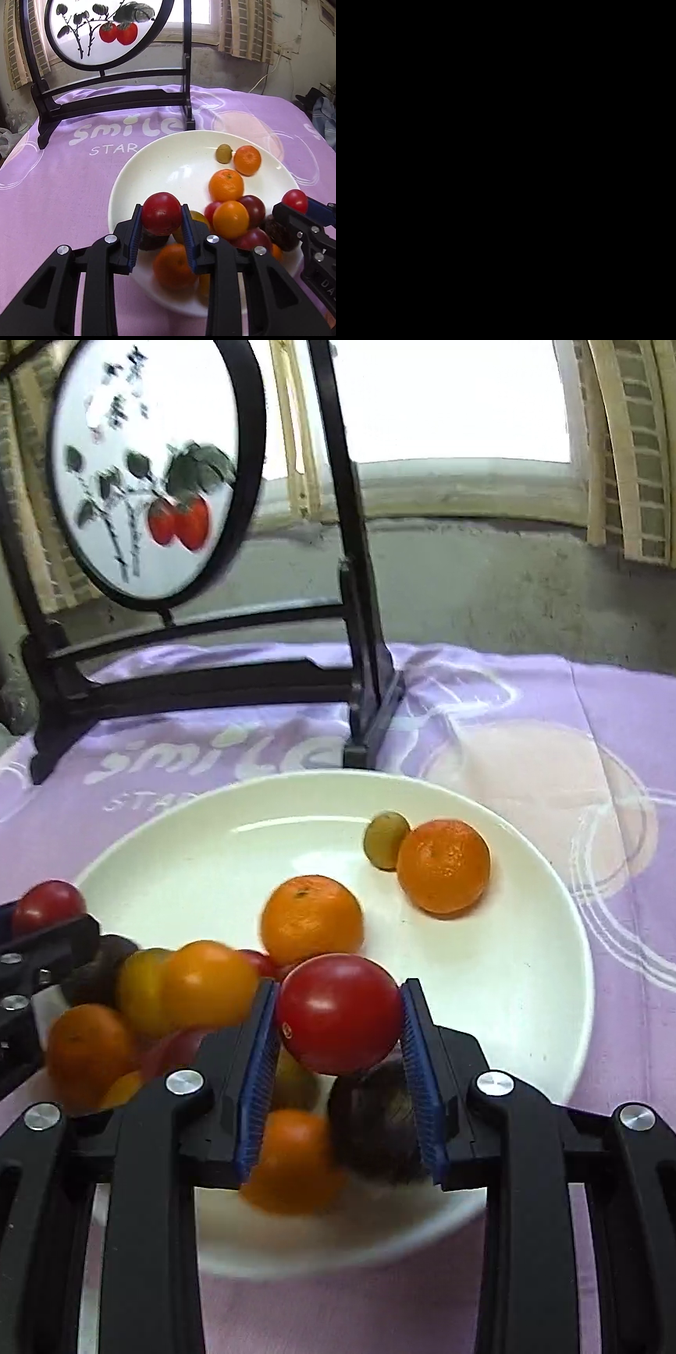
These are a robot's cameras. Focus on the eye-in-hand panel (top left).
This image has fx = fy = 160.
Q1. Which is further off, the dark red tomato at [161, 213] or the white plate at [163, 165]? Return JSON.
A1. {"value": "white plate"}

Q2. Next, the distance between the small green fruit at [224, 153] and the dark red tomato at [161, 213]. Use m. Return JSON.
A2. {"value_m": 0.164}

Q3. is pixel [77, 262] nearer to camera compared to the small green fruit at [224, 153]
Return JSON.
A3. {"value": true}

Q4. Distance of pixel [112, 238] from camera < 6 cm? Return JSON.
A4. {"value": false}

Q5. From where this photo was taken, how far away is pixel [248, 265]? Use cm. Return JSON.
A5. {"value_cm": 6.3}

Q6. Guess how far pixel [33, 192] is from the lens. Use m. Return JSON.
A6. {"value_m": 0.198}

